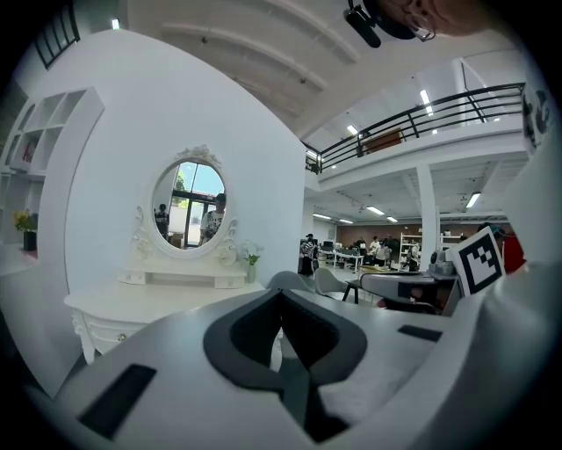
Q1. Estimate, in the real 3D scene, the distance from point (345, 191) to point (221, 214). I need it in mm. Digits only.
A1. 3634

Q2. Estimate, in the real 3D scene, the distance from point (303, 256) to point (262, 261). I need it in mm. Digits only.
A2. 2803

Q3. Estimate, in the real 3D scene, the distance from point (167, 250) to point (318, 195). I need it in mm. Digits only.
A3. 3929

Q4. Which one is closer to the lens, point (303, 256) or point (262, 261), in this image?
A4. point (262, 261)

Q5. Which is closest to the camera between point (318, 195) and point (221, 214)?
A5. point (221, 214)

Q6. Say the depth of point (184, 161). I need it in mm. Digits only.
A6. 687

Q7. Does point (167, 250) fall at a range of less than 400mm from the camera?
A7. No

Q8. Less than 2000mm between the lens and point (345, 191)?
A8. No

